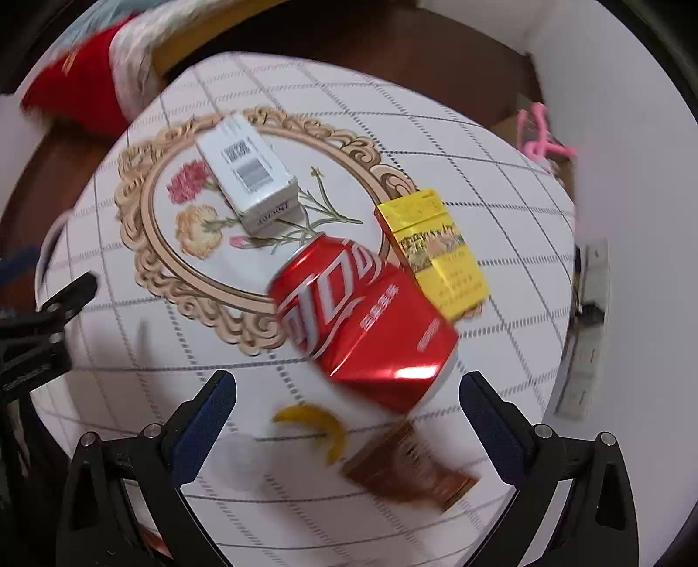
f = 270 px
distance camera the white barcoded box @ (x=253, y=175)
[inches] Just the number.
6.6
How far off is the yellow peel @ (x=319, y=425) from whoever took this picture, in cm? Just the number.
17.3
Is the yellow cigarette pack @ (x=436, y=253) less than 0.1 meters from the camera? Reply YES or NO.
NO.
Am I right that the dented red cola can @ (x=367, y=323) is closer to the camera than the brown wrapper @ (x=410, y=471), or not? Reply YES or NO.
YES.
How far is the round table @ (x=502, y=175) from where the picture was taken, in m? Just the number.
0.230
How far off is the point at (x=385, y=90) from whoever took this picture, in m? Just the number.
0.238
